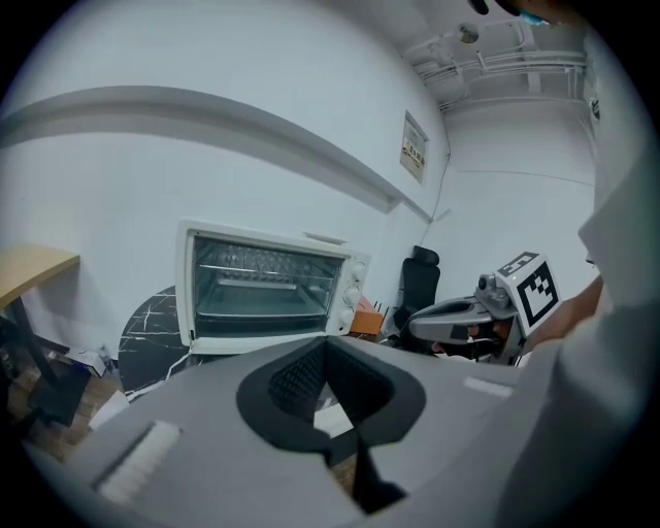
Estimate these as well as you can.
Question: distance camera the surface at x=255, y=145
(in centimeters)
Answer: Approximately 61.2 cm.

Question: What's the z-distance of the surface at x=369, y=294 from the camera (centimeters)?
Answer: Approximately 127.7 cm.

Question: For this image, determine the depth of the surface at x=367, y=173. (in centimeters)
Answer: Approximately 90.7 cm.

